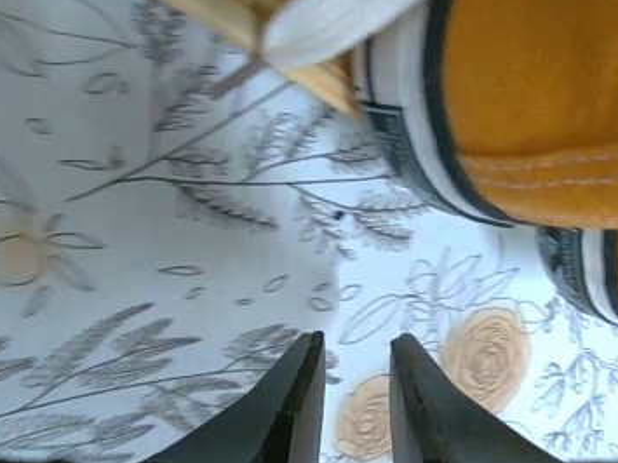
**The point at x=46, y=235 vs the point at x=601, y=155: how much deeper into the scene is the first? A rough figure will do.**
Relative to the point at x=601, y=155, the point at x=46, y=235 is further back by 4cm.

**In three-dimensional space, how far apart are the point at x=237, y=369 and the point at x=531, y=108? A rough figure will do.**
As the crow flies, the point at x=237, y=369 to the point at x=531, y=108 is 9cm.

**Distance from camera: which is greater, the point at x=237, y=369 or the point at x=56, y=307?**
As for the point at x=237, y=369 and the point at x=56, y=307, the farther away is the point at x=237, y=369.

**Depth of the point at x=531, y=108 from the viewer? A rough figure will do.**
The distance from the camera to the point at x=531, y=108 comes out to 11cm.

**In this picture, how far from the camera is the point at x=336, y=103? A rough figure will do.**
Relative to the camera, the point at x=336, y=103 sits at a depth of 14cm.

